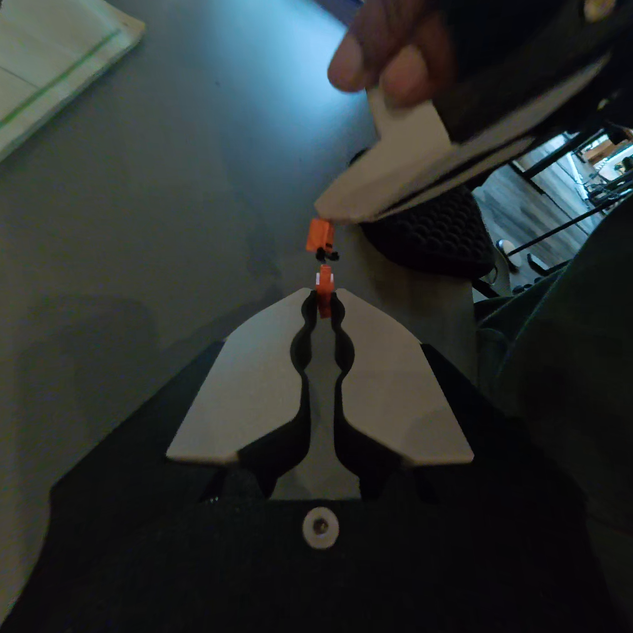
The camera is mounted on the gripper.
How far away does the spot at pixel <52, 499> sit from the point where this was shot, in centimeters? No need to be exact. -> It's roughly 11 cm from the lens.
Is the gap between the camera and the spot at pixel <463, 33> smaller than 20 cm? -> yes
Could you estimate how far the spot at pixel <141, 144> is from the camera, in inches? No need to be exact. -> It's 7 in away.
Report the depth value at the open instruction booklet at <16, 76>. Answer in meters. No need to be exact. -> About 0.16 m from the camera.
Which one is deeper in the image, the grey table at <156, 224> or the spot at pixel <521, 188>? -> That's the spot at pixel <521, 188>.
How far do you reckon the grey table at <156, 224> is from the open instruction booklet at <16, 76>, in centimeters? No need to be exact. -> Somewhere around 10 cm.
